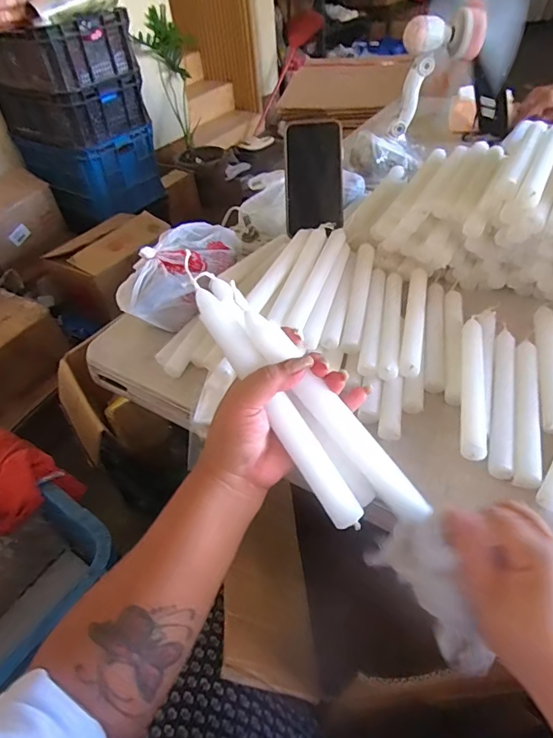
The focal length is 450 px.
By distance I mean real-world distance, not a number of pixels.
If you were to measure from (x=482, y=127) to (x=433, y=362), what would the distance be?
0.794 m

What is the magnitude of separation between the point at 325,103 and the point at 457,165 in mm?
1303

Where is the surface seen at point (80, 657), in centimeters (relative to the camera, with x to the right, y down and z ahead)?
(-13.3, 19.5, 30.3)

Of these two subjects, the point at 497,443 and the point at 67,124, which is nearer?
the point at 497,443

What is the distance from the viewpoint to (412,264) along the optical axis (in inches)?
25.33

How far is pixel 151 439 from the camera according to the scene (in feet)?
2.859

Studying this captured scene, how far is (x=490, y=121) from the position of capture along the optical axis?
1.015 meters

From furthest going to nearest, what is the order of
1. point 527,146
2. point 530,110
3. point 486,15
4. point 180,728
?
point 530,110 → point 486,15 → point 527,146 → point 180,728

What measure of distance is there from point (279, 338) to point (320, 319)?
0.218 meters

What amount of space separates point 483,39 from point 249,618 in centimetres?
95.7

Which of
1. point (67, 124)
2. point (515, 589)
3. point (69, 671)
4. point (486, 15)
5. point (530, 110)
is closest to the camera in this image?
point (515, 589)

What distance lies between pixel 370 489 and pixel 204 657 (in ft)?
0.975

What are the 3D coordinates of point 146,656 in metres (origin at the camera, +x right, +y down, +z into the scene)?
(-0.088, 0.195, 0.304)

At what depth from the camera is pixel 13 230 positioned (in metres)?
1.770

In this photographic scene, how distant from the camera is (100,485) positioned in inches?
43.47

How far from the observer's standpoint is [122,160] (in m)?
1.868

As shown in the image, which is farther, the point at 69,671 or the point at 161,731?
the point at 161,731

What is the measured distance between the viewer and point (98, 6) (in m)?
1.696

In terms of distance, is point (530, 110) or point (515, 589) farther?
point (530, 110)

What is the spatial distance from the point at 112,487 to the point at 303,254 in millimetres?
821

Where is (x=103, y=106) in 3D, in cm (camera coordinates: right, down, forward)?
(-66.1, -100.3, 170.9)

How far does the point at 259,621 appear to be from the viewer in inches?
20.03

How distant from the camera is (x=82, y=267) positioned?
1.525 m
